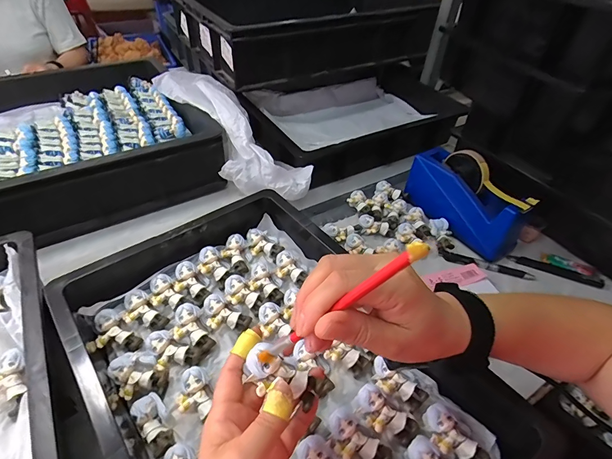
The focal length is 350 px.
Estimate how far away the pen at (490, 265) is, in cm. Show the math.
Edges: (438, 252), (534, 279)
Real span across the view ≈ 15.7 cm
Span in pixels = √((534 − 438)² + (279 − 252)²) = 100 px
Distance from the camera = focal length × real span ÷ span in pixels = 350 × 15.7 ÷ 100 = 55.0 cm
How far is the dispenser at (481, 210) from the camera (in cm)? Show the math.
Edges: (411, 166), (519, 235)
Real span across the view ≈ 21.5 cm
Span in pixels = √((519 − 411)² + (235 − 166)²) = 128 px
Distance from the camera = focal length × real span ÷ span in pixels = 350 × 21.5 ÷ 128 = 58.8 cm
